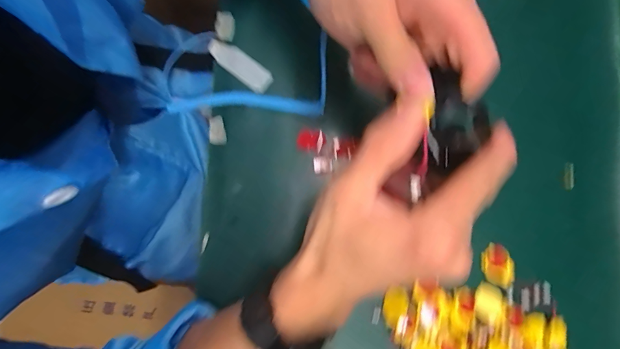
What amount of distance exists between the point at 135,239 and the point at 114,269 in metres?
0.050

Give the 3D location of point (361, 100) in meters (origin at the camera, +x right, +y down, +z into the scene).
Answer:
(0.048, -0.069, 0.334)

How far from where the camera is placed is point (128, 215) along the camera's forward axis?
44.6 cm

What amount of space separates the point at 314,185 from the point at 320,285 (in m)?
0.115

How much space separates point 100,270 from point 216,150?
10.93 inches

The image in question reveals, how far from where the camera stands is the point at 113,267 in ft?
1.551

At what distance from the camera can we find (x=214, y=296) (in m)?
0.294

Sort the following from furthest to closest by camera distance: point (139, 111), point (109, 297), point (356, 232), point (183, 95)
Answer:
point (109, 297), point (183, 95), point (139, 111), point (356, 232)

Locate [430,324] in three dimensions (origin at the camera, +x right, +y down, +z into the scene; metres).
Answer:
(0.098, 0.121, 0.291)

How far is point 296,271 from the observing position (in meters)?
0.216

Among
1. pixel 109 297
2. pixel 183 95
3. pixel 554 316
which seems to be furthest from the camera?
pixel 109 297

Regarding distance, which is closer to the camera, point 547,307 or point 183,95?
point 547,307

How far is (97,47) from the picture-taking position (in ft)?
0.937

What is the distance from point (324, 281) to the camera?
20.9cm

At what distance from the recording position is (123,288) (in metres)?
0.801

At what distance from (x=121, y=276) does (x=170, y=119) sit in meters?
0.225

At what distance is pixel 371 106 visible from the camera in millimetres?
332

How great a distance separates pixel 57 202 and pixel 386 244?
0.206 meters

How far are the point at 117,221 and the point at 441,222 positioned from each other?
0.399 m

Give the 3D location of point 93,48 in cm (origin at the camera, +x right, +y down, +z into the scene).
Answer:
(-17.0, -9.9, 28.3)

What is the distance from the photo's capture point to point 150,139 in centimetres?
43.0

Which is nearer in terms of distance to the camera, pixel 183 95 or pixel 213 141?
pixel 213 141

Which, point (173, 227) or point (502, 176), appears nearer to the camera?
point (502, 176)
